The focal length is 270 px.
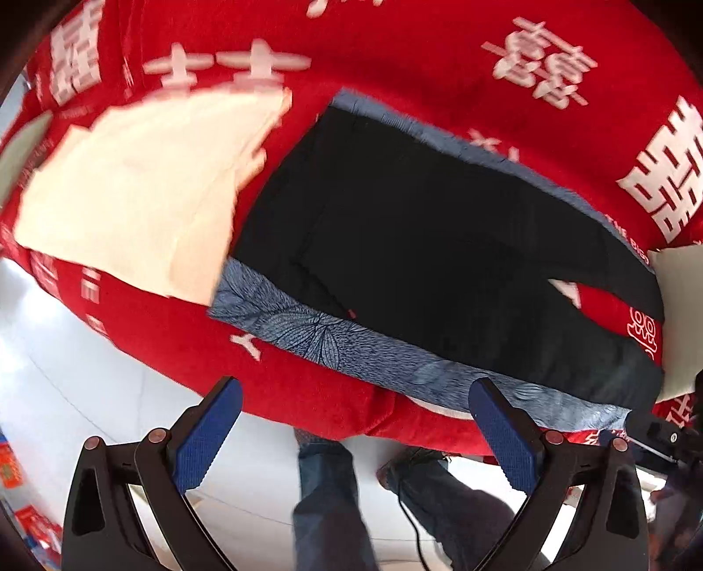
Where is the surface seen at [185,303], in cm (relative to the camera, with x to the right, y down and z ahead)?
(-19.6, 0.4, 27.0)

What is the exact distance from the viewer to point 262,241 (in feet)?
0.88

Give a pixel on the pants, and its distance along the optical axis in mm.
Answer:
(418, 246), 288 mm

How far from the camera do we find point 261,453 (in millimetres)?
695

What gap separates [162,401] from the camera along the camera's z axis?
66.4 centimetres

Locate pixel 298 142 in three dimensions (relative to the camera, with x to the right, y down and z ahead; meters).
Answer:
(-0.074, -0.207, 0.311)

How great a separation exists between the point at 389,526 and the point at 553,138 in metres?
1.14

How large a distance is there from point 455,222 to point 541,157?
1.003ft

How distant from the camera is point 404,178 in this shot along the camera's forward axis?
312mm

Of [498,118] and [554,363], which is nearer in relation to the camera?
[554,363]

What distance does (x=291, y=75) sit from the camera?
0.37 metres

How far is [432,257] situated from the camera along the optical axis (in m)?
0.29

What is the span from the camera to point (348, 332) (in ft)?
0.87

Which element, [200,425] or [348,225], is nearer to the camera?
[200,425]

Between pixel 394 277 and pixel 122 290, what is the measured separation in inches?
13.86

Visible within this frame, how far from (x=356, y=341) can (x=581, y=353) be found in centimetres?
30.4

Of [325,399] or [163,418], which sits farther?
[163,418]

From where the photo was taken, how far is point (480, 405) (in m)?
0.10

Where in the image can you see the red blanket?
(396,57)
